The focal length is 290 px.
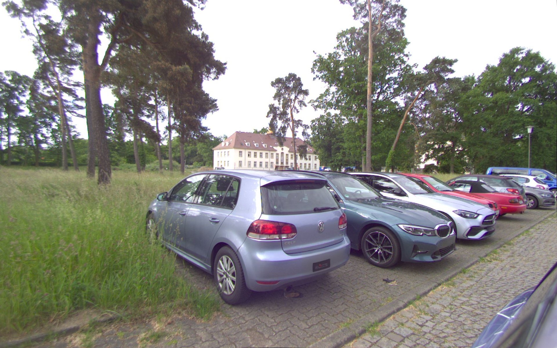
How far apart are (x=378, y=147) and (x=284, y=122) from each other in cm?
2004

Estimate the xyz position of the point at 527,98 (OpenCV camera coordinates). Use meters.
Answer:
(47.96, -13.23, 54.73)

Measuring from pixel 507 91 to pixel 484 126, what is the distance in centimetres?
807

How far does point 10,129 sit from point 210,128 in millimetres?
59990

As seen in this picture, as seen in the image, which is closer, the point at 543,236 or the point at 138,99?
the point at 543,236

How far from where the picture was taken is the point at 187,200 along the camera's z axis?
14.5ft

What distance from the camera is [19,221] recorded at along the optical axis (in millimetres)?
3256

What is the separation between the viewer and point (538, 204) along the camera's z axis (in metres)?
12.8

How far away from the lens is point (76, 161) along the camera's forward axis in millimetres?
36713

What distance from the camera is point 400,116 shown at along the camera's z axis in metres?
54.7

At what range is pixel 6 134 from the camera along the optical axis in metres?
76.4

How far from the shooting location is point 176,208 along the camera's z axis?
177 inches

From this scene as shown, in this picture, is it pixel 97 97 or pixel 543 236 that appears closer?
pixel 543 236

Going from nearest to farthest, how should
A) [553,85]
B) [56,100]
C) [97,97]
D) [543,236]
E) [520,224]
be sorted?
[543,236] → [520,224] → [97,97] → [56,100] → [553,85]

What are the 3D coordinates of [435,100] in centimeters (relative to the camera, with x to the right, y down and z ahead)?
(2519, -1065, 4514)

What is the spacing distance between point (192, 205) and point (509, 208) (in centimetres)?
1023

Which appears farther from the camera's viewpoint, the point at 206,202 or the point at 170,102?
the point at 170,102

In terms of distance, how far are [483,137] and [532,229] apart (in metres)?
56.1

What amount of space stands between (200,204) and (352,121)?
4979 centimetres

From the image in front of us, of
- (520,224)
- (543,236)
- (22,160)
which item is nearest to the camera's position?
(543,236)

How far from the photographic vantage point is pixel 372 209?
484cm

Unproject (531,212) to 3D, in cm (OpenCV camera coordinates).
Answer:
(1017, 158, 1142)

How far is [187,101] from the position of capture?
8.52 m
